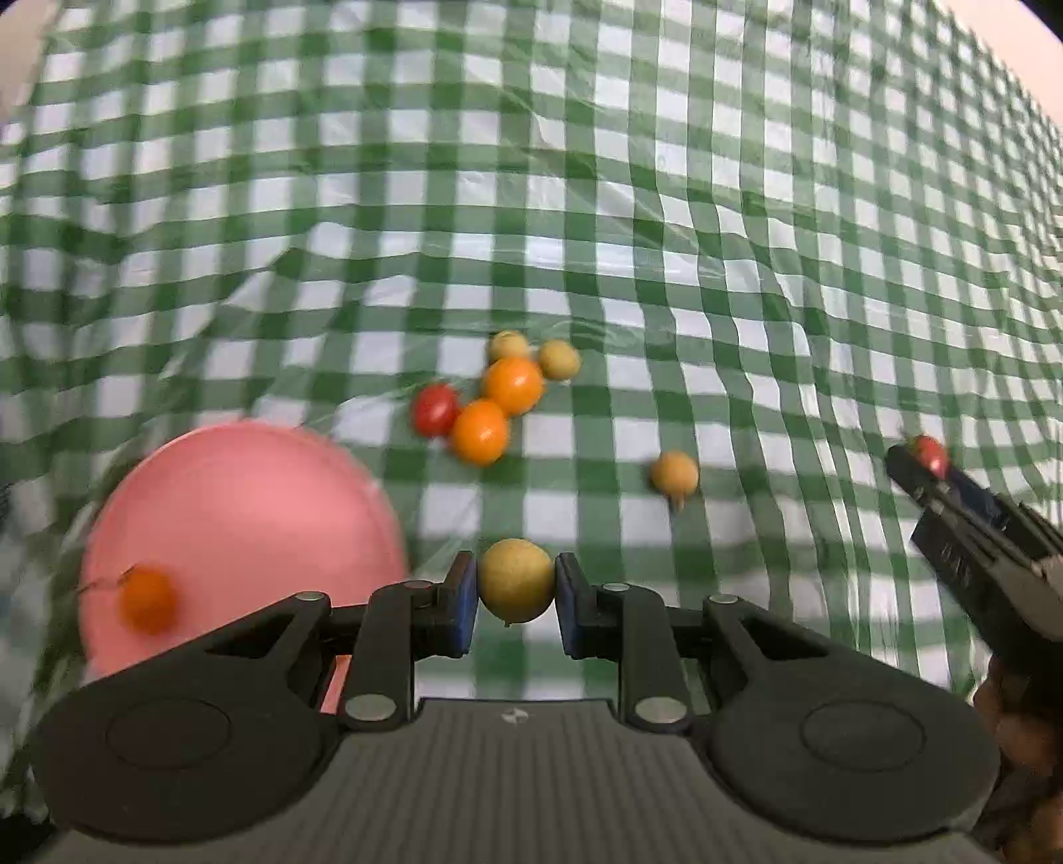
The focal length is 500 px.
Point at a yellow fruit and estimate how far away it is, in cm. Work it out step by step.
Location: (515, 577)
Opposite edges: (515, 539), (515, 623)
Size in the image = 623 − 539 = 84 px
True size ≈ 2.3 cm
Depth = focal length × true size / size in the image = 500 × 2.3 / 84 = 13.7 cm
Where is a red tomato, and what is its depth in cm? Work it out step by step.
Location: (433, 412)
Opposite edges: (435, 383), (435, 436)
Size in the image = 436 − 383 = 53 px
True size ≈ 3.3 cm
Depth = focal length × true size / size in the image = 500 × 3.3 / 53 = 31.1 cm
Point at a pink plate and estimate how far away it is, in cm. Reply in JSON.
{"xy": [252, 514], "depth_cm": 25.6}
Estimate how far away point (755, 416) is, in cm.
35.2
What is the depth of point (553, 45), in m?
0.340
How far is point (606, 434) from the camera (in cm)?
32.8
